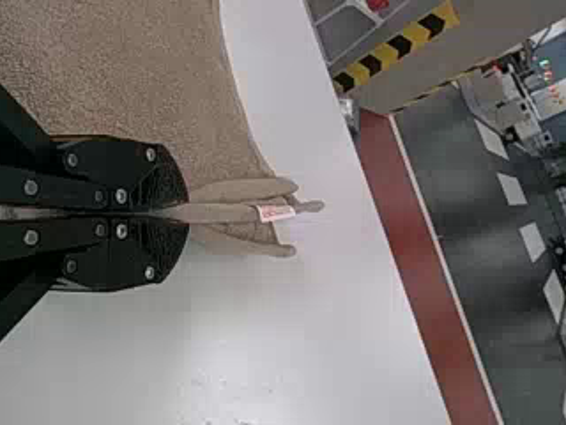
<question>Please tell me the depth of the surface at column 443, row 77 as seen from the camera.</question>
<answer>Around 7.9ft</answer>
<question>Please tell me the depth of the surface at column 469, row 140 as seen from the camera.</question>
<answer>Around 16.2ft</answer>
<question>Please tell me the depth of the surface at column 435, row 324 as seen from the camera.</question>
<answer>Around 7.8ft</answer>
